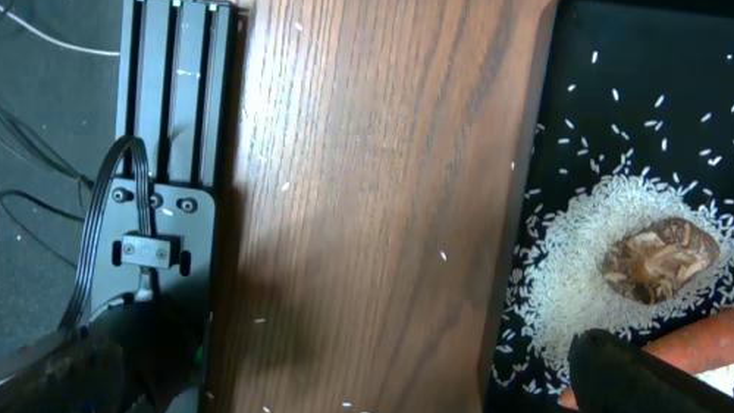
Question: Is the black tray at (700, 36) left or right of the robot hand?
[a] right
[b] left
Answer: [a] right

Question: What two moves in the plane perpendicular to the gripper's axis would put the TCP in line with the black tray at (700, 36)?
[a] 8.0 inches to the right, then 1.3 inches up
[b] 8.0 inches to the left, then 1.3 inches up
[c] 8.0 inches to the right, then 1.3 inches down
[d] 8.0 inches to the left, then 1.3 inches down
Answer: [a] 8.0 inches to the right, then 1.3 inches up

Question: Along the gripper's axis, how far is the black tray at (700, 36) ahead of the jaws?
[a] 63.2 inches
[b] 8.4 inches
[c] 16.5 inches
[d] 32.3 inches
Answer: [b] 8.4 inches

